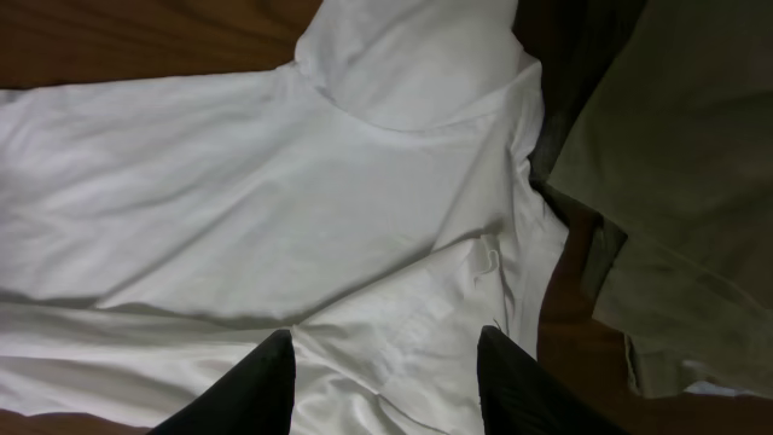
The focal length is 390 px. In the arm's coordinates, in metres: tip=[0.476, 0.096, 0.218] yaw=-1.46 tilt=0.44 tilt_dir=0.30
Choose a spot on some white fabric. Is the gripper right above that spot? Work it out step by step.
White fabric: pixel (298, 197)
Where the gripper would land: (409, 259)
Gap right in the picture ≈ -0.092 m
Gap up in the picture ≈ 0.049 m
Picture right, in the arm's axes = (cos(yaw), sin(yaw)) = (cos(-1.46), sin(-1.46)) = (0.111, -0.994)
Picture up, in the arm's axes = (-sin(yaw), cos(yaw)) = (0.994, 0.111)
Move = gap right × picture right + gap up × picture up = -0.092 × (0.111, -0.994) + 0.049 × (0.994, 0.111) = (0.038, 0.097) m
New position = tip + move = (0.476, 0.096) + (0.038, 0.097) = (0.514, 0.193) m
Distance to move = √(0.038² + 0.097²) = 0.104 m
Lined up (within 0.02 m)? 0.104 ≥ 0.02, so no
